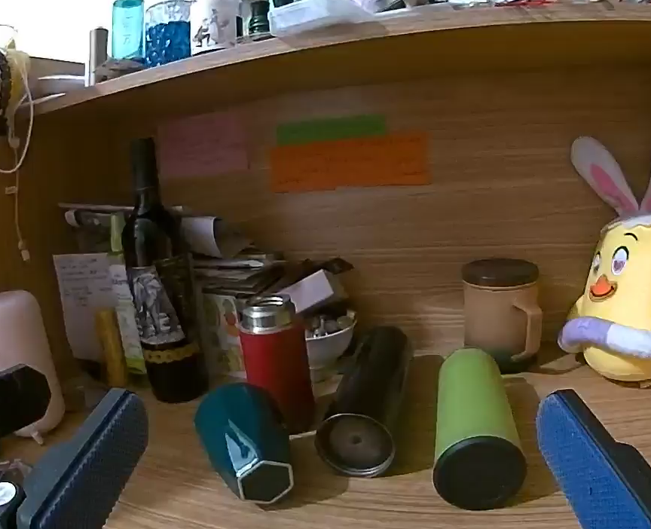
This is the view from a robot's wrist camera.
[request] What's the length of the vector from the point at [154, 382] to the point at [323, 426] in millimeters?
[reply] 249 millimeters
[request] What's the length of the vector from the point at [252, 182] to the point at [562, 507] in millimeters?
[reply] 534 millimeters
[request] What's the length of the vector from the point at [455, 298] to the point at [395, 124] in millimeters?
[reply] 234 millimeters
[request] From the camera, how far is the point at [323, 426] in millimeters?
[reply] Looks like 351 millimeters.
